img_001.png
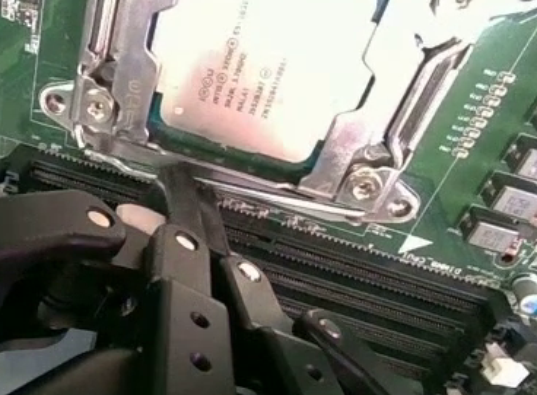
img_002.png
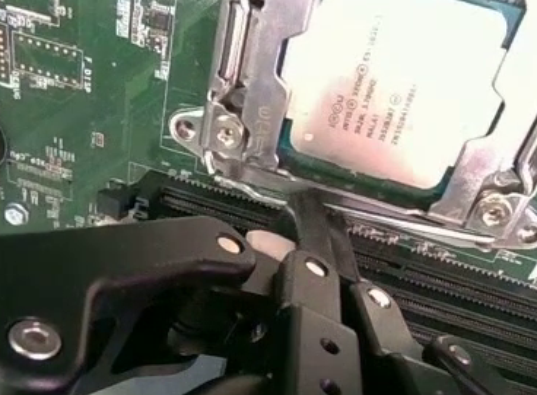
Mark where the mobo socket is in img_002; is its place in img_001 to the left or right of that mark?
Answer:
left
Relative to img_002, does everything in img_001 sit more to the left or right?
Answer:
left
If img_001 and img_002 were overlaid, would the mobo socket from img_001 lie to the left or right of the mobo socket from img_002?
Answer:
left
